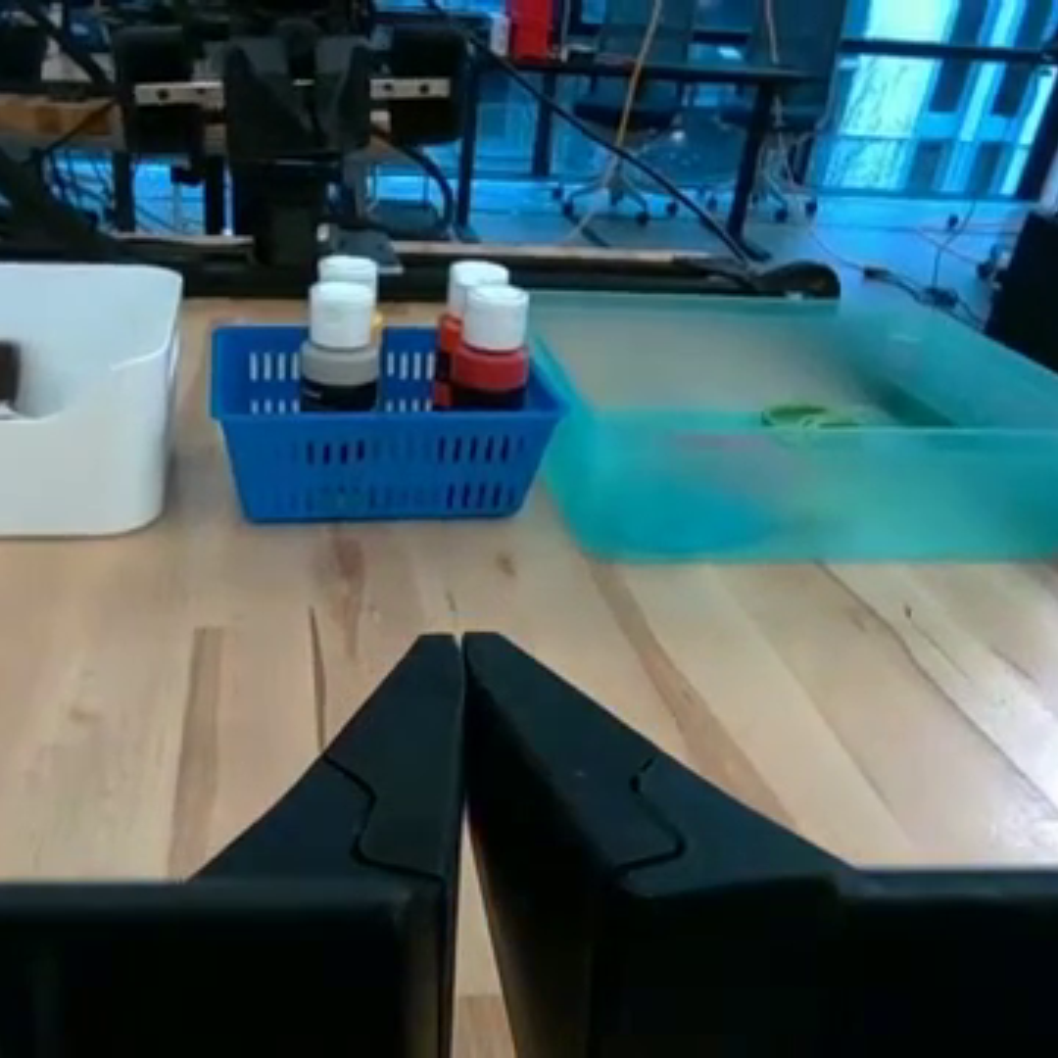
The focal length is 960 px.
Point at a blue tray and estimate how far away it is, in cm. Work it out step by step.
Location: (404, 459)
Endpoints: (221, 424), (556, 424)
Apparent size = 556 − 221 = 335 px
Actual size ≈ 14.1 cm
Distance = focal length × actual size / apparent size = 960 × 14.1 / 335 = 40.4 cm
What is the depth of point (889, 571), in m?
0.421
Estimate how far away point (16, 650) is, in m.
0.340
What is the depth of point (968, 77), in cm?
436.3
